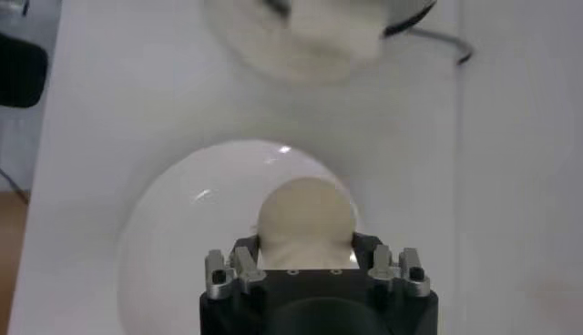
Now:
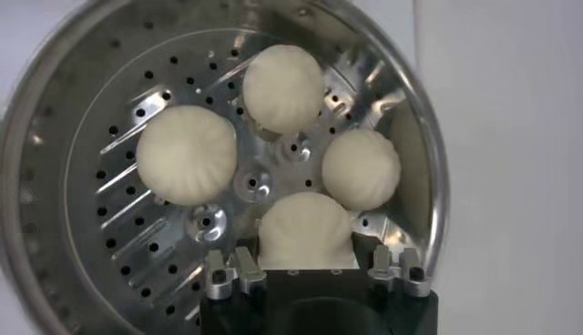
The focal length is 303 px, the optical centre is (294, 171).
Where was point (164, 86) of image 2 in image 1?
out of view
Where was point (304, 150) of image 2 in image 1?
out of view
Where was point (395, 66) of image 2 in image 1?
out of view
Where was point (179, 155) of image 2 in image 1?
out of view
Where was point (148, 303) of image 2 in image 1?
out of view
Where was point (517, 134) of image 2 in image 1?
out of view
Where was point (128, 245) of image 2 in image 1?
out of view
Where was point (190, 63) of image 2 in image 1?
out of view
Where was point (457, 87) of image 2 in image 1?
out of view
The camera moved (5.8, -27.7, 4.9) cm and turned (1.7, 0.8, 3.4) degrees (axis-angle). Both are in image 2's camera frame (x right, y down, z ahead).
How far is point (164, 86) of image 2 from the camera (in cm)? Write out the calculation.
Match in image 1: out of view, so can't triangulate
Depth by eye ~ 25.5 cm
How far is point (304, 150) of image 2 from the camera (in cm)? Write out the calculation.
Match in image 1: out of view, so can't triangulate
Depth by eye ~ 28.6 cm
